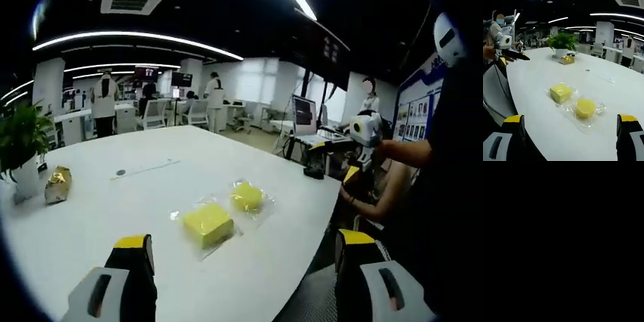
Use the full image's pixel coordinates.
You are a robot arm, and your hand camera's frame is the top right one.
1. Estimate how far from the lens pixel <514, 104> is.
35.2 centimetres
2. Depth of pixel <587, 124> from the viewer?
26.2 centimetres
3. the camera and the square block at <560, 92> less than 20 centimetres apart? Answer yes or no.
no
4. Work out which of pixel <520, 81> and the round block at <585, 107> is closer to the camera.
the round block at <585, 107>
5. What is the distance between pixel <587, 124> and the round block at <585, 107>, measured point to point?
6.5 centimetres
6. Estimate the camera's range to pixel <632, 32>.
369.3 centimetres
